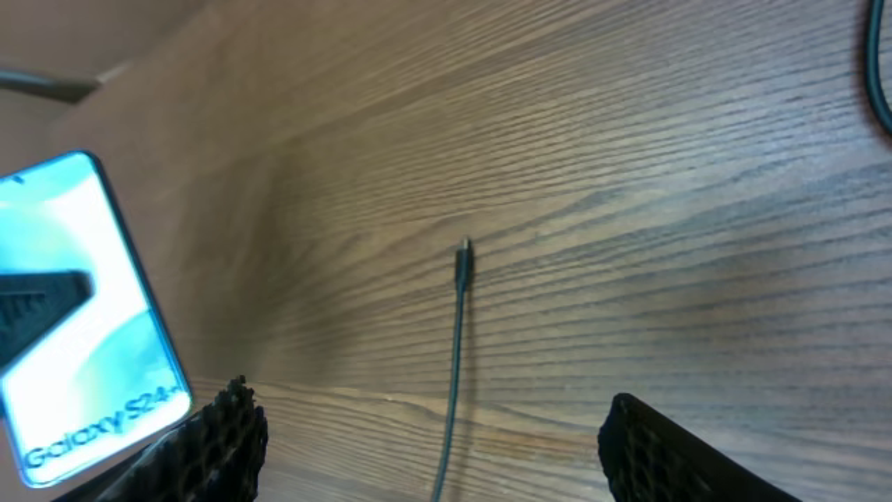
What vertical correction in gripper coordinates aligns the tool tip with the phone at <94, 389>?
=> down: 3.2 in
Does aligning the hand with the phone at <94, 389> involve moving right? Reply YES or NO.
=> NO
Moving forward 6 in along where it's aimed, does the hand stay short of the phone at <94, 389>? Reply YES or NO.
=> NO
